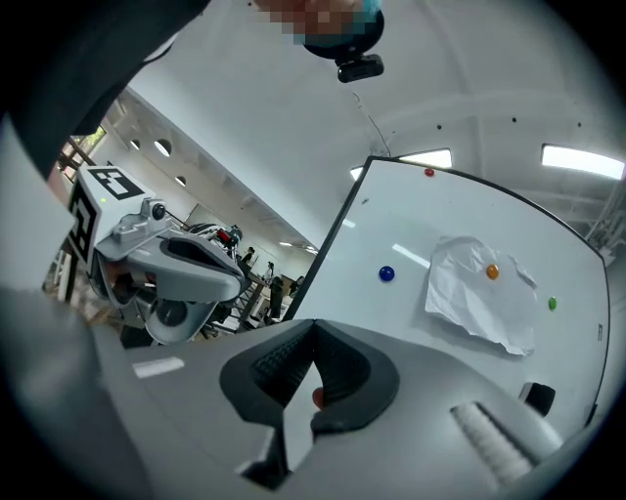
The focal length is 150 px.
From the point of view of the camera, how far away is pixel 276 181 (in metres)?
2.791

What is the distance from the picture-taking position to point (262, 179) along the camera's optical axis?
2.563 m

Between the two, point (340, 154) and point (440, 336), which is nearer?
point (440, 336)

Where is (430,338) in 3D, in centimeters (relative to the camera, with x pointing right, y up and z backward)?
(20.0, -16.0, -19.3)

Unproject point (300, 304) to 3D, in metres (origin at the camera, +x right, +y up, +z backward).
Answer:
(-0.031, -0.121, -0.298)

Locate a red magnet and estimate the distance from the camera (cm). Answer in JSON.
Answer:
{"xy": [429, 173], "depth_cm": 34.7}

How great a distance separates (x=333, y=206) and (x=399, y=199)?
138.51 inches

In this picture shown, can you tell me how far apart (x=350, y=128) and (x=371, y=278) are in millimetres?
2453

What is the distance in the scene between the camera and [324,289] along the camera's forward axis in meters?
0.298

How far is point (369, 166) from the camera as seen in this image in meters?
0.433

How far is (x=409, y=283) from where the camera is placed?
0.250 m

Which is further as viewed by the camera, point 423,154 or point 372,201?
point 423,154

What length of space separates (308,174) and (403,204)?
3058mm

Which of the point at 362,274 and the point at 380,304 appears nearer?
the point at 380,304

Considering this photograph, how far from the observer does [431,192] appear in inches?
12.58

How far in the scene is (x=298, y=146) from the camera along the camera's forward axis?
2464mm

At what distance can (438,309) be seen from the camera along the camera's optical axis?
0.187 meters

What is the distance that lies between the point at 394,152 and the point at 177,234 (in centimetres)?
276.6
